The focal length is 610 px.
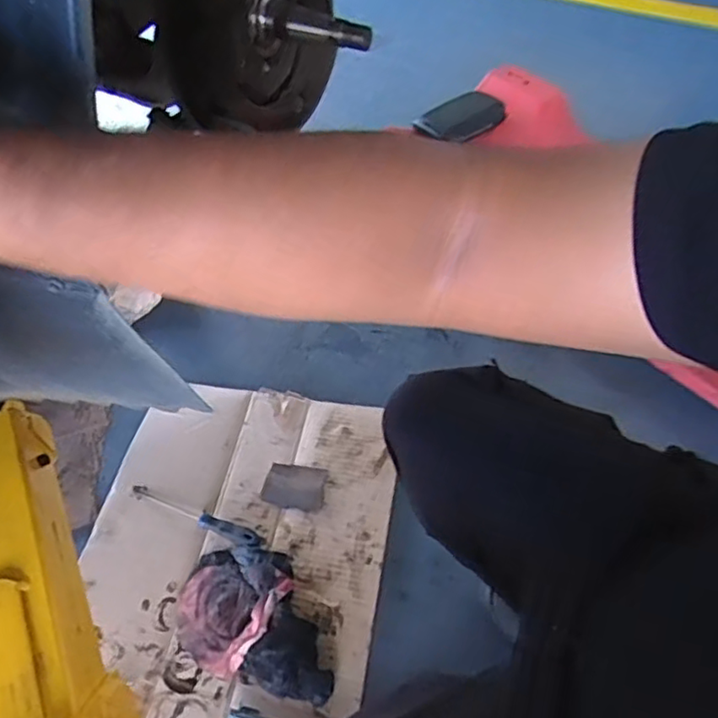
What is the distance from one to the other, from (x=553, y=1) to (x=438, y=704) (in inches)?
92.23

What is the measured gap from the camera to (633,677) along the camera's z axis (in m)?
0.562

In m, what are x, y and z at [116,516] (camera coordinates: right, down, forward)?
(-0.372, 0.240, 0.942)

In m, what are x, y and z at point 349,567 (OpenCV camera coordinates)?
(-0.014, 0.304, 0.905)

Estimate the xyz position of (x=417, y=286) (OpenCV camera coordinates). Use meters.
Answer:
(0.028, -0.035, 0.293)

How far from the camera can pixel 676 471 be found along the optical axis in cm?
61.4

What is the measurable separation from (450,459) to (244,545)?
414 mm

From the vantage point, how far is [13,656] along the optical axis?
0.459 metres

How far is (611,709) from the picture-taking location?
548mm

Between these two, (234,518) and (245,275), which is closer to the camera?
(245,275)

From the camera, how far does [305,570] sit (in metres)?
0.901

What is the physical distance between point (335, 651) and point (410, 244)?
2.367ft

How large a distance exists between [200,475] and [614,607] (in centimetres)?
64.1

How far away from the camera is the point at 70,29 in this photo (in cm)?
29.5

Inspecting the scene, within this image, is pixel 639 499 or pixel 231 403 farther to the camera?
pixel 231 403

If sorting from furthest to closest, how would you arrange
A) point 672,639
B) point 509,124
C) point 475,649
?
1. point 509,124
2. point 475,649
3. point 672,639

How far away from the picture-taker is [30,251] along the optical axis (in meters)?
0.236

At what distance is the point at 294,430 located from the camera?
1.032 meters

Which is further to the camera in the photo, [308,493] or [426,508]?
[308,493]

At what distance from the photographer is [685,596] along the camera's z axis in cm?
57.6

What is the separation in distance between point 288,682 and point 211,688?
0.112 m

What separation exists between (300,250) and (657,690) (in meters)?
0.534

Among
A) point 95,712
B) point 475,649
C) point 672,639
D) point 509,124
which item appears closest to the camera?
point 95,712
